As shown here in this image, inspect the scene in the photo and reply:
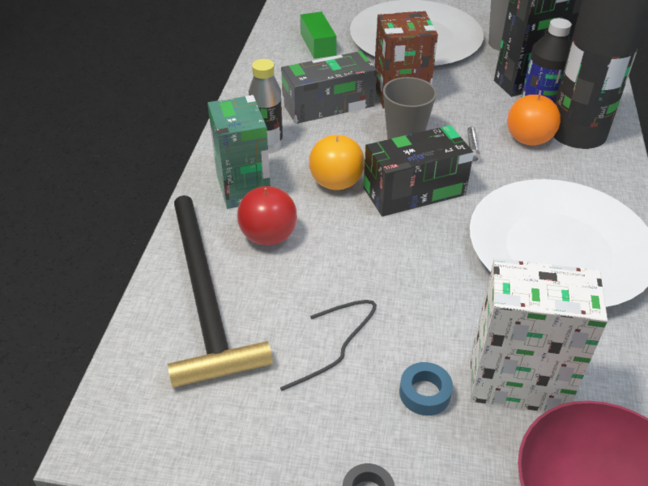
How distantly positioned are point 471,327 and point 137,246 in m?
1.243

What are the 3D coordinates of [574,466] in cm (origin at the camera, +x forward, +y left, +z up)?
(72.0, -24.7, -22.0)

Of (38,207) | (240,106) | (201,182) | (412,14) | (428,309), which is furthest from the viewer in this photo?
(38,207)

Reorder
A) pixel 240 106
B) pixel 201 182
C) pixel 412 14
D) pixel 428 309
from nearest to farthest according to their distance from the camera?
1. pixel 428 309
2. pixel 240 106
3. pixel 201 182
4. pixel 412 14

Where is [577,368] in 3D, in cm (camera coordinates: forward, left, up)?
(71.1, -24.6, -12.3)

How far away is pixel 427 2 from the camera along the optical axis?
1393 mm

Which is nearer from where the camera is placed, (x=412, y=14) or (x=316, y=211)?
(x=316, y=211)

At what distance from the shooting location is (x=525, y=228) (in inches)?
37.91

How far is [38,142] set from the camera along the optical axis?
2.215 m

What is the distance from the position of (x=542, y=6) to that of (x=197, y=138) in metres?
1.351

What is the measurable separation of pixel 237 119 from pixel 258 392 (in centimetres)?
35.1

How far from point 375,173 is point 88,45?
78.46 inches

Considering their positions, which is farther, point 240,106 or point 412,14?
point 412,14

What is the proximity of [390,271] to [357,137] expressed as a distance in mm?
282

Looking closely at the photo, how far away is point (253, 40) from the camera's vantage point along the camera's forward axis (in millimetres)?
1318

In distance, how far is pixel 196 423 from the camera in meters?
0.758

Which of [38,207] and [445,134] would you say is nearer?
[445,134]

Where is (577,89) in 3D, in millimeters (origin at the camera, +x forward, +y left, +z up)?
(1036, -359, 218)

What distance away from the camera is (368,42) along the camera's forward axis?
50.83 inches

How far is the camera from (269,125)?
1.047 metres

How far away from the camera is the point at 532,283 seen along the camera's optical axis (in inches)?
27.12

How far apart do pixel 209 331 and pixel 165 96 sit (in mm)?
1729

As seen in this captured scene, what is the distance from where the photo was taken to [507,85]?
1190 mm
